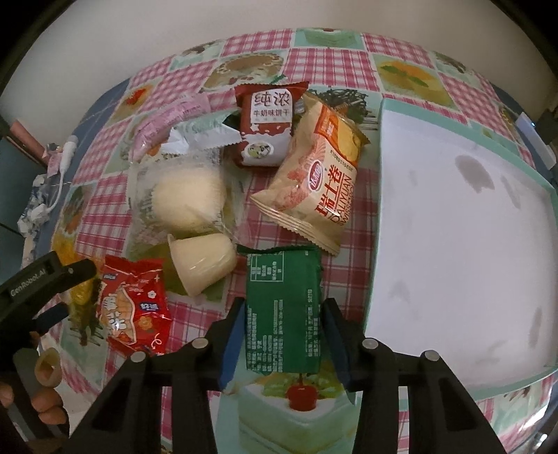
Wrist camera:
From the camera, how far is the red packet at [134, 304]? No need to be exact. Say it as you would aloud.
Twelve centimetres.
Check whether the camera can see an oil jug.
No.
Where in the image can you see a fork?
Can't see any fork.
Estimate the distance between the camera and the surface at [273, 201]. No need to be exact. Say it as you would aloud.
Eleven centimetres.
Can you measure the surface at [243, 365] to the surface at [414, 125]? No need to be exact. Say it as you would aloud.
Twenty-five centimetres.
